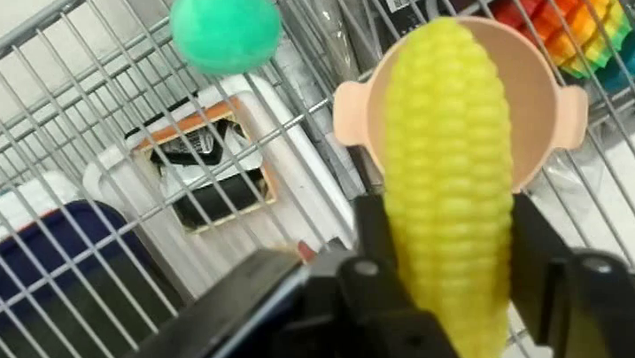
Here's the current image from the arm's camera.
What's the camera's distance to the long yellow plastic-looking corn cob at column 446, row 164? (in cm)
~14.7 cm
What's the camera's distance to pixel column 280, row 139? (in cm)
~86.2 cm
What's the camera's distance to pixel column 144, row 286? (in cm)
~84.3 cm
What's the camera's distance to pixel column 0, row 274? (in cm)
~83.3 cm
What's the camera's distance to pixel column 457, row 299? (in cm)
~14.9 cm
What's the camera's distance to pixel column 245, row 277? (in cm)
~11.9 cm
